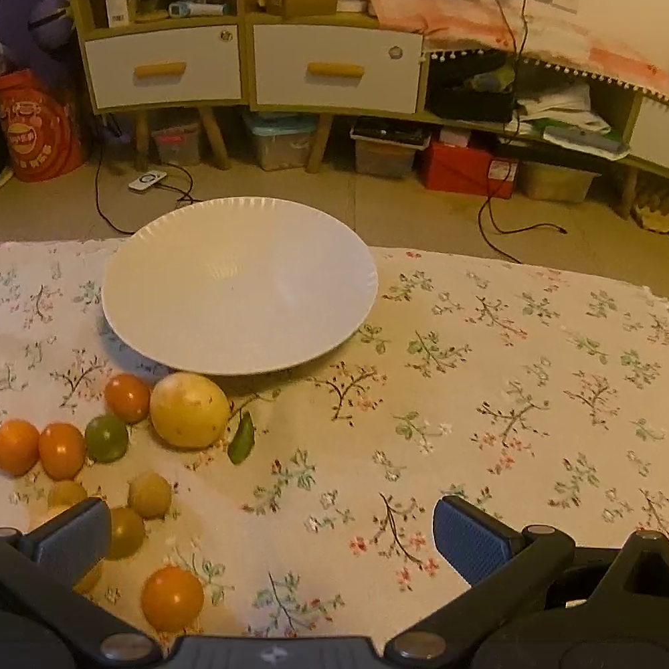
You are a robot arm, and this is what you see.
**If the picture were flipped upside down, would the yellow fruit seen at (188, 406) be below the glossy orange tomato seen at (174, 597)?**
yes

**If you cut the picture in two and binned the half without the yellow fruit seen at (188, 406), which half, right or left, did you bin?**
right

